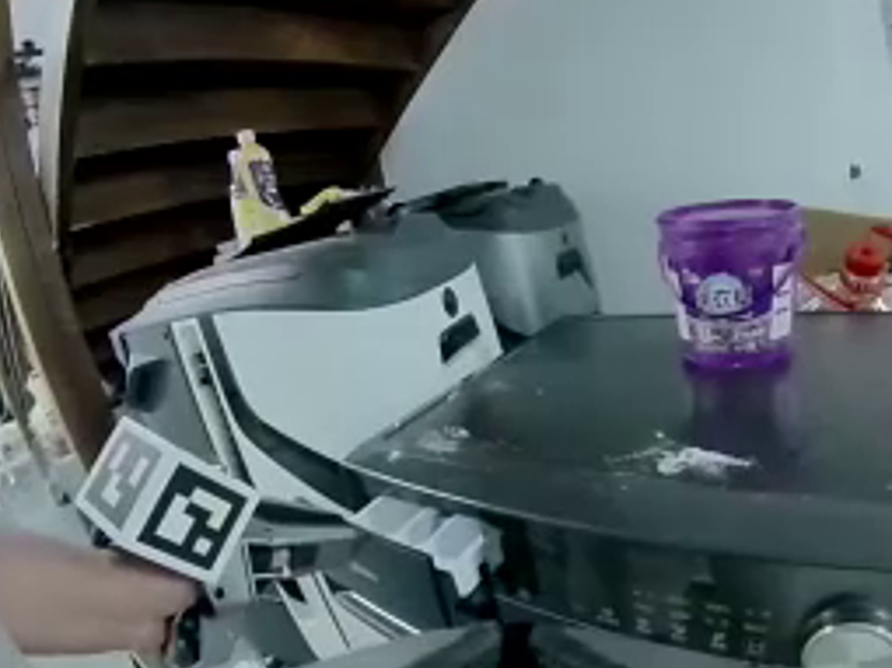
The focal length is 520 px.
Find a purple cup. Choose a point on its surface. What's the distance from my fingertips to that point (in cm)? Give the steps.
Where the fingertips would meet: at (484, 633), depth ≈ 10.7 cm
Purple cup: at (725, 257), depth ≈ 54.5 cm
Forward = object depth - fingertip depth = 54.5 - 10.7 = 43.8 cm
Right of the fingertips ≈ 23.5 cm
Down from the fingertips ≈ -19.5 cm
Distance = √(forward² + right² + down²) = √(43.8² + 23.5² + (-19.5)²) = 53.4 cm
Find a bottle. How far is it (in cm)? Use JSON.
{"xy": [257, 204], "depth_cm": 95.6}
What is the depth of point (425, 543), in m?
0.465
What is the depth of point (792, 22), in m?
1.266
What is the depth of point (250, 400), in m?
0.818
